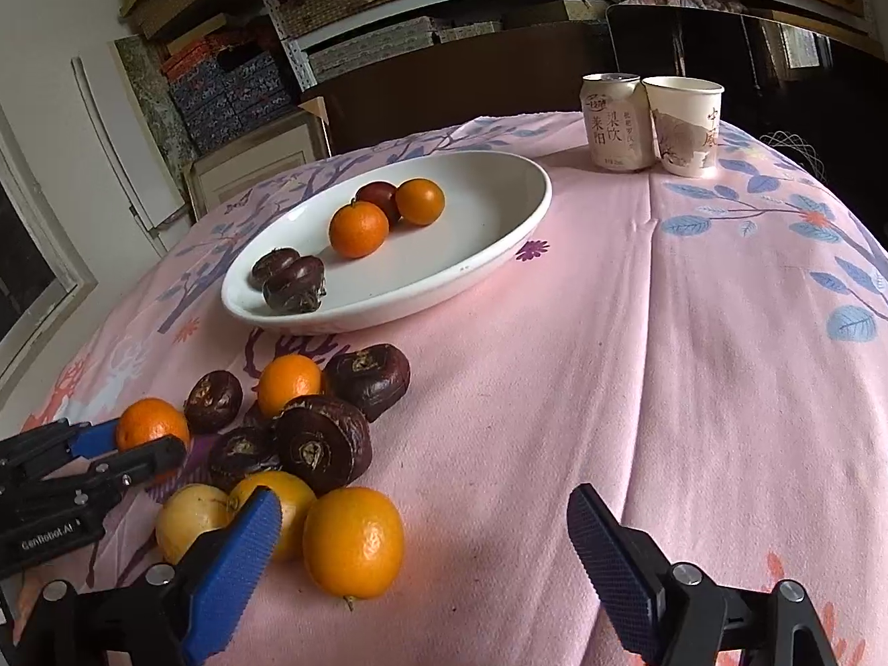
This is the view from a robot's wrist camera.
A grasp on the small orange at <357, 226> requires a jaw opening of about 0.045 m.
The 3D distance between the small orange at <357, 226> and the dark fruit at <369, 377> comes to 0.144 m.
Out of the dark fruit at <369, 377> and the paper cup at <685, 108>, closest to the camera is the dark fruit.
